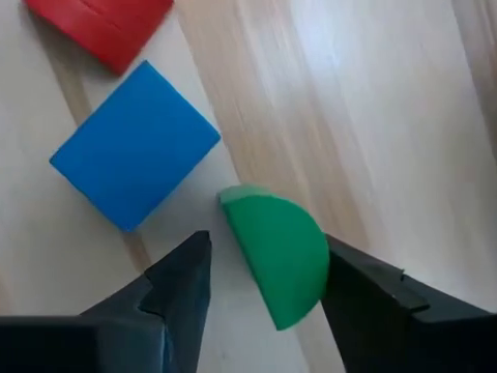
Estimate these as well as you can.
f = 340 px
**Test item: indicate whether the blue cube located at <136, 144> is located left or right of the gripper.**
Left.

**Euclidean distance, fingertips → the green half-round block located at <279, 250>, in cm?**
~2.4 centimeters.

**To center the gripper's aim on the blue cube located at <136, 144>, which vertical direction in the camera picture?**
Up.

